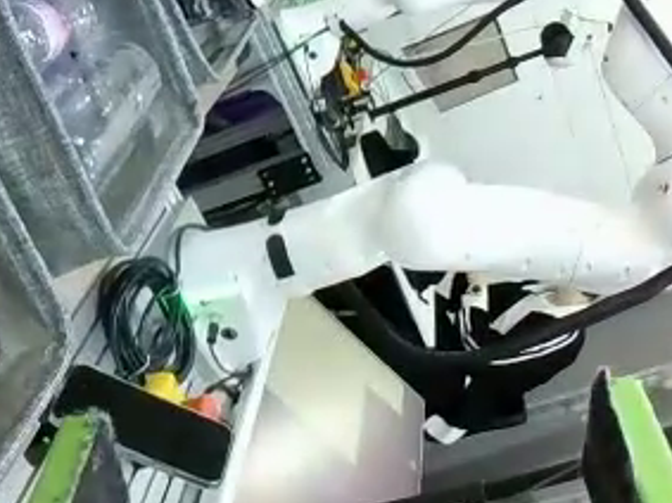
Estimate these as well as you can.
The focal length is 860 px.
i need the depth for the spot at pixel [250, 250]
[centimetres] 107.8 centimetres
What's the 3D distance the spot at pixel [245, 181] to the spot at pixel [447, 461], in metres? 1.939 metres
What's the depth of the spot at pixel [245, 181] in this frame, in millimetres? 2405 millimetres
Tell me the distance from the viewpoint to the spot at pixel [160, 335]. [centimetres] 100.3 centimetres
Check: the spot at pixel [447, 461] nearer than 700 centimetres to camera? yes
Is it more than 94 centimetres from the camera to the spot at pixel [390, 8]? yes
